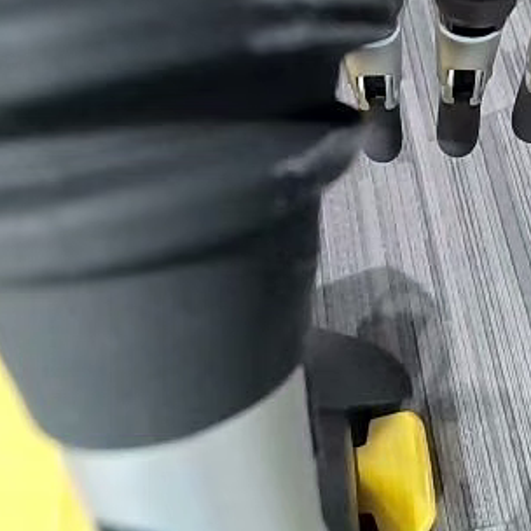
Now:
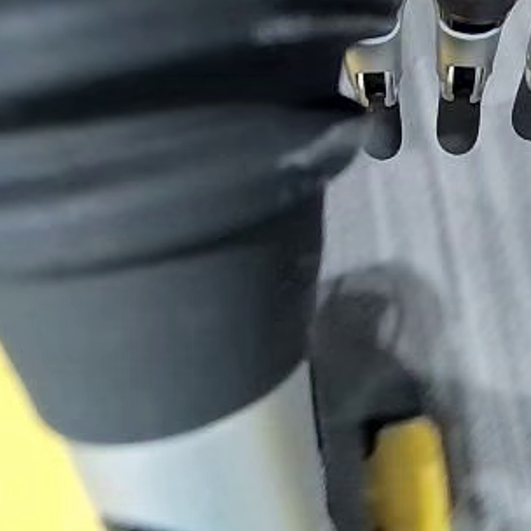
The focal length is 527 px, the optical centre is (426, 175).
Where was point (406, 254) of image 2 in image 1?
[394, 258]
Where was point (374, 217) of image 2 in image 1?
[366, 226]
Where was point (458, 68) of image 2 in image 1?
on the gripper
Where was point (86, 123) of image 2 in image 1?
on the gripper
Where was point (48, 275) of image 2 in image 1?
on the gripper
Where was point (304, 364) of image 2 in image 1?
on the gripper
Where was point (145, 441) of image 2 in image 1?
on the gripper
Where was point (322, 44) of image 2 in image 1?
on the gripper
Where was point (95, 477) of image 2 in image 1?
on the gripper
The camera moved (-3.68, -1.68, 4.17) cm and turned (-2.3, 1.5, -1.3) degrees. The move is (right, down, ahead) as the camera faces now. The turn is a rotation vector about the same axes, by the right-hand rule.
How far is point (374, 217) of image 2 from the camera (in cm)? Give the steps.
Match in image 1: (366, 226)
Lens distortion: small
With the camera's turn undone = (366, 226) rotated by (2.3, -1.5, 1.3) degrees = (351, 203)
Disparity in x = 351 - 374 = -23 px
Pixels from centre = 351 - 426 = -75 px
Depth = (focal length * move right - pixels from centre * move ahead) / disparity = (527 * (-3.68) - (-75) * 4.17) / (-23) = (-1939.36 - (-312.75)) / (-23) = -1626.61 / (-23) = 70.7 cm
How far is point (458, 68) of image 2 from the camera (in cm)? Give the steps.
Match in image 1: it moves with the camera, so can't triangulate
Depth ~ 15.0 cm
